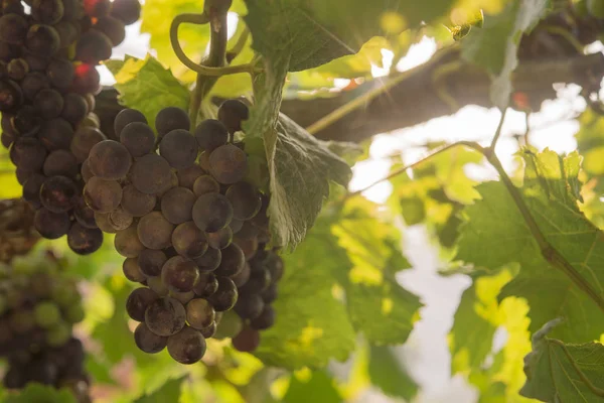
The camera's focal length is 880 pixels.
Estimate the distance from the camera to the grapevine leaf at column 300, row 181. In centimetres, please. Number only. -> 39.0
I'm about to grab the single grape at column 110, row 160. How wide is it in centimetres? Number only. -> 1.7
